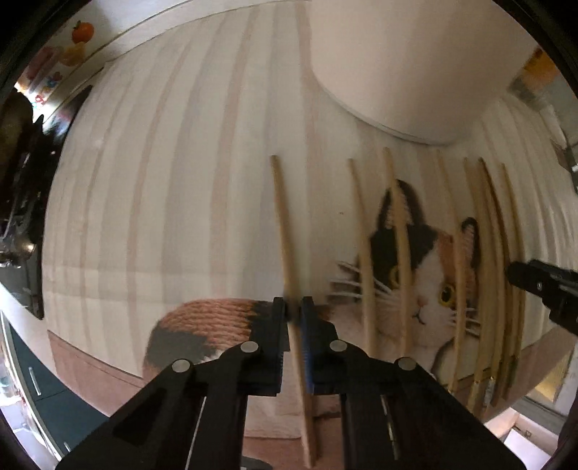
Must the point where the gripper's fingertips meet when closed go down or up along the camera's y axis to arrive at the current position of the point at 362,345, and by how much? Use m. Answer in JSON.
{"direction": "down", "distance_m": 0.032}

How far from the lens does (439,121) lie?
0.366 ft

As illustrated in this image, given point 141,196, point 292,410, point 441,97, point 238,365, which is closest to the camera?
point 238,365

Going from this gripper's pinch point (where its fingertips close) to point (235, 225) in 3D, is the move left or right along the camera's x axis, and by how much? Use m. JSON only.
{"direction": "left", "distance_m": 0.037}

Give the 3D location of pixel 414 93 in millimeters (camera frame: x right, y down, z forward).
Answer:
(75, -93, 94)

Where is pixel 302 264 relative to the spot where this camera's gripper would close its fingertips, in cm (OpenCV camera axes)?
(0.8, -2.3, 0.8)

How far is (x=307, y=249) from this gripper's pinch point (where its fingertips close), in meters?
0.035

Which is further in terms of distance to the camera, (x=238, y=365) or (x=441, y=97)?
(x=441, y=97)

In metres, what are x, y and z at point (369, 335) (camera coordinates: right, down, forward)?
(0.052, 0.059, 0.130)

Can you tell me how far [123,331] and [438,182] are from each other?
0.288 metres

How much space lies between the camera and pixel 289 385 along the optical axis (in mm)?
130

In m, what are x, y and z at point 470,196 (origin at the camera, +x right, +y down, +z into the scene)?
(0.151, -0.042, 0.135)

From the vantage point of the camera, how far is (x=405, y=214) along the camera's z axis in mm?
138

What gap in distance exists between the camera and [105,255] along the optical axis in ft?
0.480

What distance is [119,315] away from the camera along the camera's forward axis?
0.141 meters

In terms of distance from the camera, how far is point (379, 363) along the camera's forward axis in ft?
0.226

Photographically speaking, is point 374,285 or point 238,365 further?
point 374,285

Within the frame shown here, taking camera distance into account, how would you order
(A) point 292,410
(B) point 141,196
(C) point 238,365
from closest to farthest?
(C) point 238,365
(A) point 292,410
(B) point 141,196

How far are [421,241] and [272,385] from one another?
0.131 meters

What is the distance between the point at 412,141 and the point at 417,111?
1.47 inches

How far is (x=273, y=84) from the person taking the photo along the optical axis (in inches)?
6.06

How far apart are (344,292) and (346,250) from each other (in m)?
0.027

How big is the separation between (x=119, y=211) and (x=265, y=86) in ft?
0.556

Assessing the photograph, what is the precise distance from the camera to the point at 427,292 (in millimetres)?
131

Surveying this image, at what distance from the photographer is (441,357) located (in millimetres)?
125

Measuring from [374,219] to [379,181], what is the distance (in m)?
0.028
